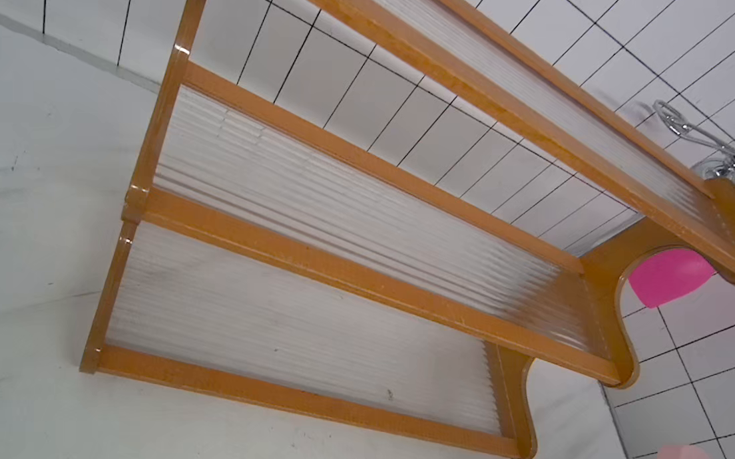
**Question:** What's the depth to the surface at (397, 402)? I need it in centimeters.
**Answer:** about 48.0 cm

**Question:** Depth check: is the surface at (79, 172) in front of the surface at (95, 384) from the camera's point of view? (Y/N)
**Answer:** N

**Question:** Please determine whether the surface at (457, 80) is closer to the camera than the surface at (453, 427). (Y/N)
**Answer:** Y

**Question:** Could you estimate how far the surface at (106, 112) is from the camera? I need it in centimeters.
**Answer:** about 46.2 cm

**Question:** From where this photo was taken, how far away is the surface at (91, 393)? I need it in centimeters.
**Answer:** about 31.0 cm

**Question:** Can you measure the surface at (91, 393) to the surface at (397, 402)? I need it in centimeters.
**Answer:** about 30.4 cm

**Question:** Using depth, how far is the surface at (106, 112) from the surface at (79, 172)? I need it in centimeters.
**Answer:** about 8.6 cm

